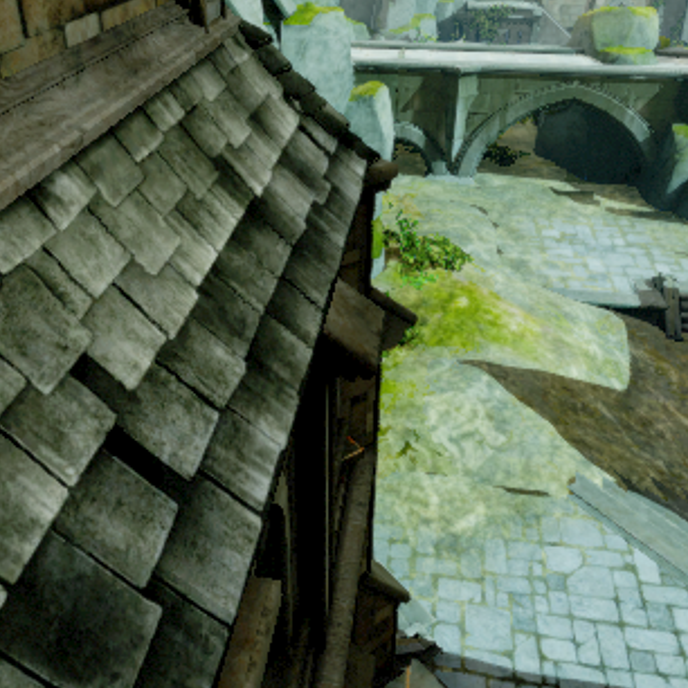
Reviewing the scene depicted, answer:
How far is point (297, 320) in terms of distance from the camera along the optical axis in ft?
14.1

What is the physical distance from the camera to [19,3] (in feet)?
10.5

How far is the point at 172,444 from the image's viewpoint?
3002 mm

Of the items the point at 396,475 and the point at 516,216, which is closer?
the point at 396,475

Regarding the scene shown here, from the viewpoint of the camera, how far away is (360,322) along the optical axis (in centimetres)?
490

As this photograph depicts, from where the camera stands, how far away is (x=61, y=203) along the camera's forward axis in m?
3.11

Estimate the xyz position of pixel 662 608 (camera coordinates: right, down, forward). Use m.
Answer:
(5.94, 4.92, 13.97)

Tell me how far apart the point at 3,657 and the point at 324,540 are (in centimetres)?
388

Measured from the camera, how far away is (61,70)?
141 inches

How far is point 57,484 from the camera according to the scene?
2472 millimetres

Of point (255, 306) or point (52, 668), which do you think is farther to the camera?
point (255, 306)

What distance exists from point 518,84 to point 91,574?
98.9 feet

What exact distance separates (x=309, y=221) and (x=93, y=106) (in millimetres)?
1889

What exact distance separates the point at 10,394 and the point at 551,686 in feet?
41.0

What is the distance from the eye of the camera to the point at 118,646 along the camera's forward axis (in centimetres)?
235

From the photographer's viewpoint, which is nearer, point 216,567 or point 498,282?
point 216,567

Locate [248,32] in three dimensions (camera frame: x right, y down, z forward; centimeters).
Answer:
(-81, -263, 592)

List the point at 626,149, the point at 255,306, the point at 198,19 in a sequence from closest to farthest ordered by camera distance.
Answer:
the point at 255,306
the point at 198,19
the point at 626,149

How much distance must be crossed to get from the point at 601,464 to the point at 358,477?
10.8 m

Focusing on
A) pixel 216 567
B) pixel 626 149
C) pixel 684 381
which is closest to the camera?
pixel 216 567

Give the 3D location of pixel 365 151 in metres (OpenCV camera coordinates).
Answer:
(0.19, -1.86, 6.84)

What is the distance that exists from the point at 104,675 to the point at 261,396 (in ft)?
5.27

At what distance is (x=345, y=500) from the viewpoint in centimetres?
810
